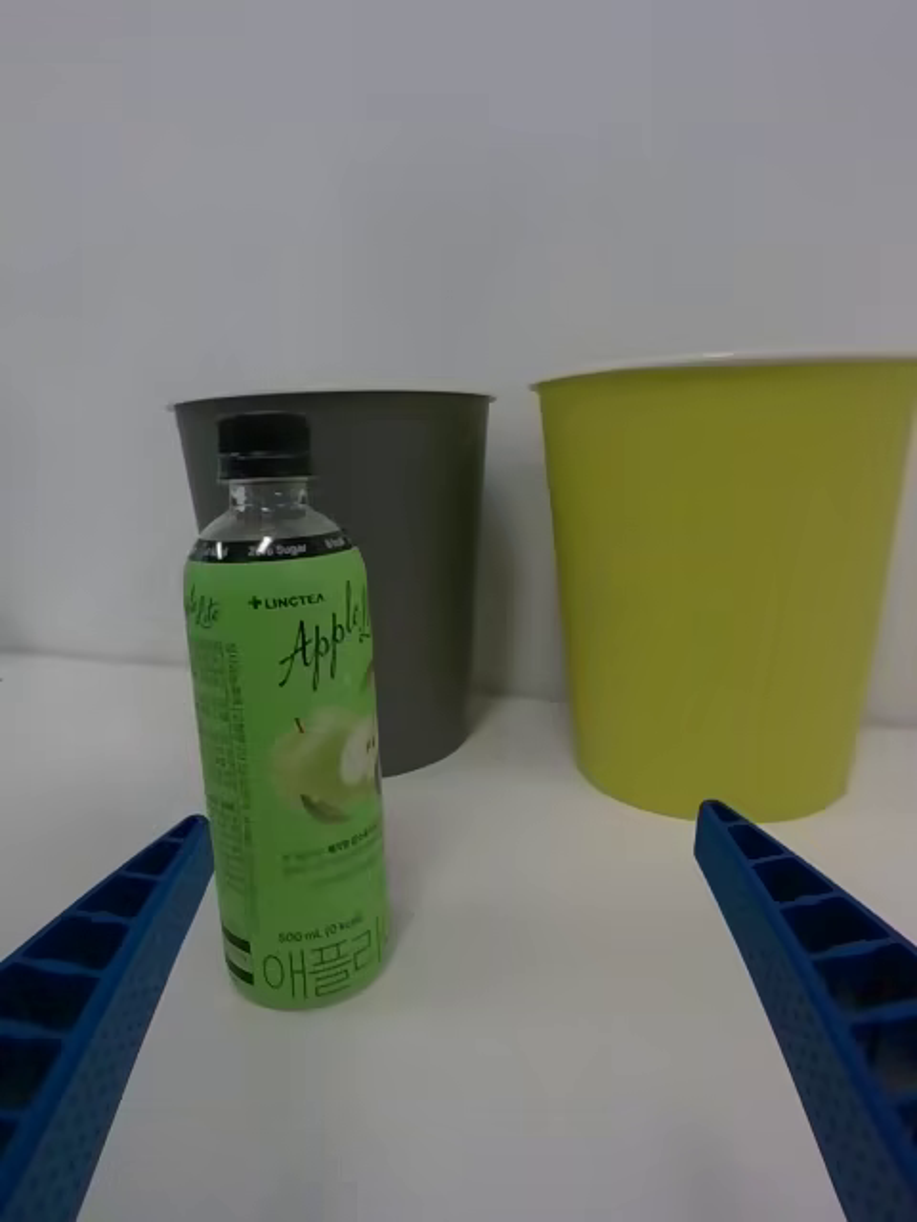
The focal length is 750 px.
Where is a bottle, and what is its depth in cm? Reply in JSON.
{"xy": [276, 613], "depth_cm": 23.3}
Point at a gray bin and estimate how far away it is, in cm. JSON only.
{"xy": [409, 485], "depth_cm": 41.3}
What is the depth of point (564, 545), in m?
0.418
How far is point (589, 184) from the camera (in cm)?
48.0
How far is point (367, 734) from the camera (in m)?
0.262
